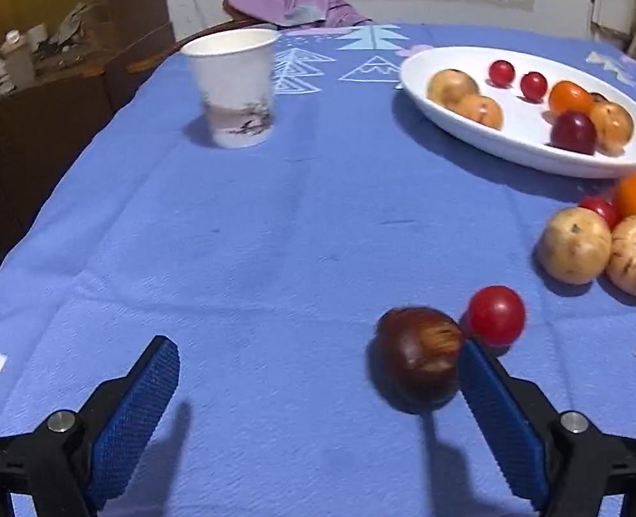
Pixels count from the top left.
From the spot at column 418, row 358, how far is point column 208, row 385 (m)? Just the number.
0.085

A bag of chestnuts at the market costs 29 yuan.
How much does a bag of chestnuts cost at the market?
A bag of chestnuts costs 29 yuan.

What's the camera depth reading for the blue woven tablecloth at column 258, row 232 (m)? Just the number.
0.220

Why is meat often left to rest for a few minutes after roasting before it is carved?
Resting helps the meat keep more of its juices when it is cut.

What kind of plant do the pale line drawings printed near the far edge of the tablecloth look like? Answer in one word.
Trees

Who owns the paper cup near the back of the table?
Can't tell from the photo.

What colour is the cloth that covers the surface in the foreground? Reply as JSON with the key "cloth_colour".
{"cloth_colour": "blue"}

